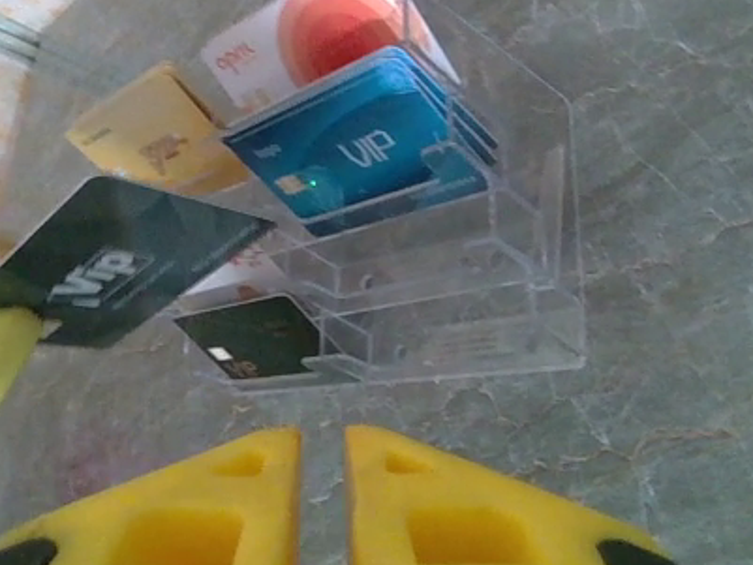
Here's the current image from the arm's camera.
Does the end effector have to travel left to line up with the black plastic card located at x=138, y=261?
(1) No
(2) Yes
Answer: (2)
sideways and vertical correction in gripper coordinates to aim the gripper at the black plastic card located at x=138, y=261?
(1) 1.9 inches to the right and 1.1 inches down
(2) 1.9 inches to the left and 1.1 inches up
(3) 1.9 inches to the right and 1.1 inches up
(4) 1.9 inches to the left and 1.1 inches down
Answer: (4)
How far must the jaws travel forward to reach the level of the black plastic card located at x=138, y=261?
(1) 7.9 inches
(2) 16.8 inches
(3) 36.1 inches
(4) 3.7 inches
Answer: (4)
